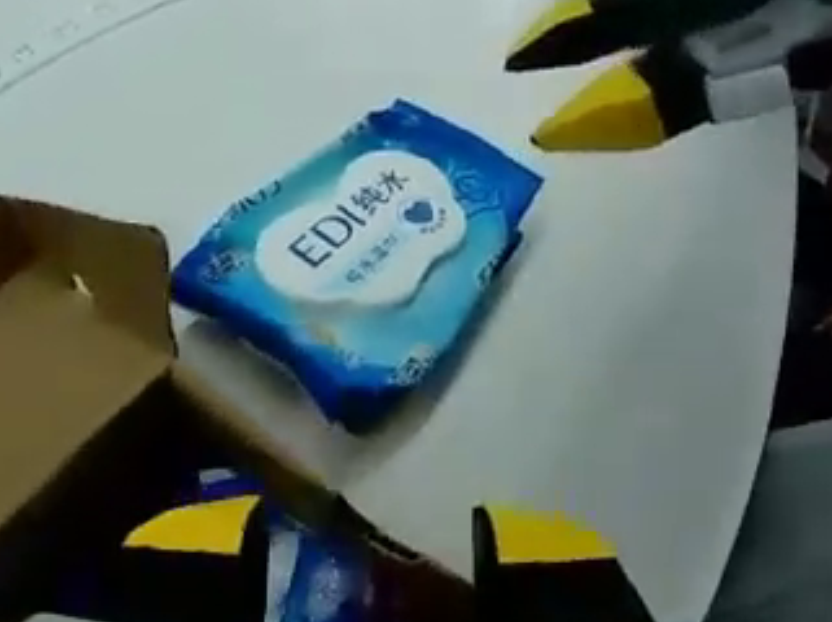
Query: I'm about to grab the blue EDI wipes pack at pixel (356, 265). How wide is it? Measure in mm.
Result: 112 millimeters
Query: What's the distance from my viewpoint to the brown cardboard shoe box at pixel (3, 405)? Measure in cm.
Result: 15.2 centimeters
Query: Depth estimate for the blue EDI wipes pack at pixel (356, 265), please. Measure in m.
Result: 0.240 meters
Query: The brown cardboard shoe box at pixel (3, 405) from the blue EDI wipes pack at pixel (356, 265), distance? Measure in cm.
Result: 15.6 centimeters
